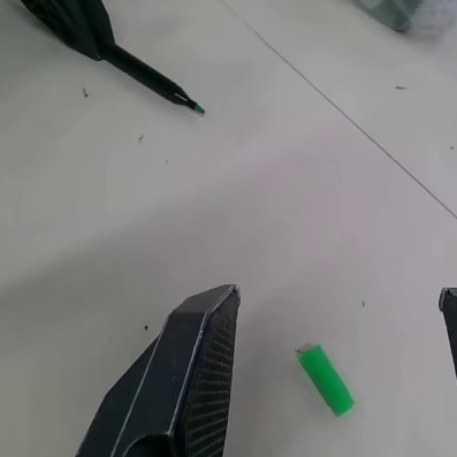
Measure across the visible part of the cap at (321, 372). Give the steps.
Physical size: about 3.7 cm
Edges: (304, 346), (347, 411)
Apparent size = sqrt((347 - 304)^2 + (411 - 346)^2) = 78 px
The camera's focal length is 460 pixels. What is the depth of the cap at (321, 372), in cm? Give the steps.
Distance = focal length * physical size / apparent size = 460 * 3.7 / 78 = 21.8 cm
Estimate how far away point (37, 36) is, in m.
0.26
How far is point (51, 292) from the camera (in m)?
0.19
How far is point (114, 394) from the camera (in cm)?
6.5
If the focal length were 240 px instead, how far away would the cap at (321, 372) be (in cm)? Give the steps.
Distance = focal length * physical size / apparent size = 240 * 3.7 / 78 = 11.4 cm
